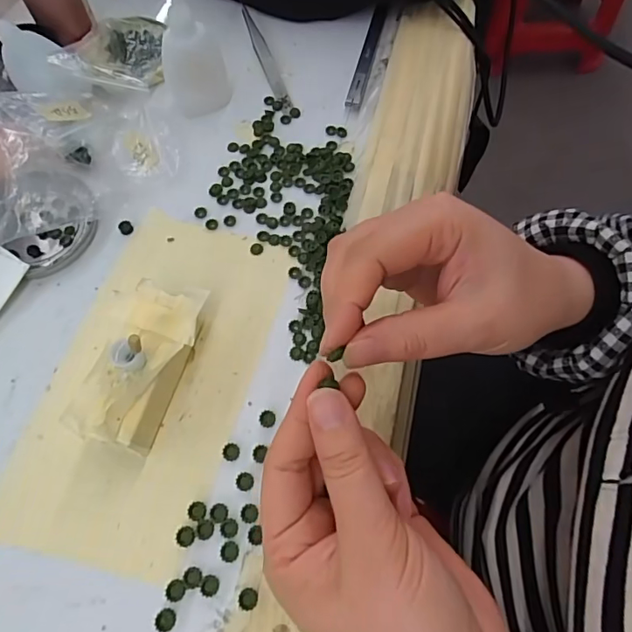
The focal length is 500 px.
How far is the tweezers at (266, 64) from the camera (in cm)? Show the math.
Edges: (244, 6), (288, 111)
Actual size across the line of sight ≈ 9.2 cm
Size in pixels = √((288 - 244)² + (111 - 6)²) = 114 px
Distance = focal length · actual size / size in pixels = 500 · 9.2 / 114 = 40.4 cm
